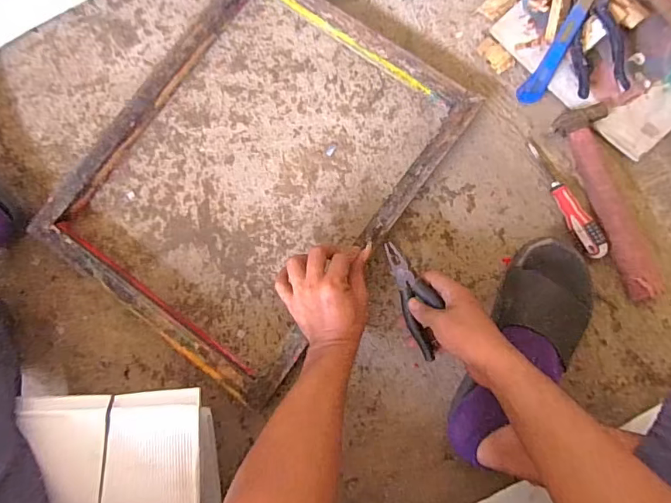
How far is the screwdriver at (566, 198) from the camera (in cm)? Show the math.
Edge pixels: (529, 141), (603, 258)
Real span across the line of sight ~ 18.9 cm
Span in pixels = sqrt((603 - 529)**2 + (258 - 141)**2) = 138 px
Focal length ~ 460 px
Depth = focal length * real span / span in pixels = 460 * 18.9 / 138 = 63.0 cm
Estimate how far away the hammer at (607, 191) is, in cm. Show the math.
Edge pixels: (590, 105), (635, 302)
Real span across the line of sight ~ 27.1 cm
Span in pixels = sqrt((635 - 590)**2 + (302 - 105)**2) = 202 px
Depth = focal length * real span / span in pixels = 460 * 27.1 / 202 = 61.7 cm
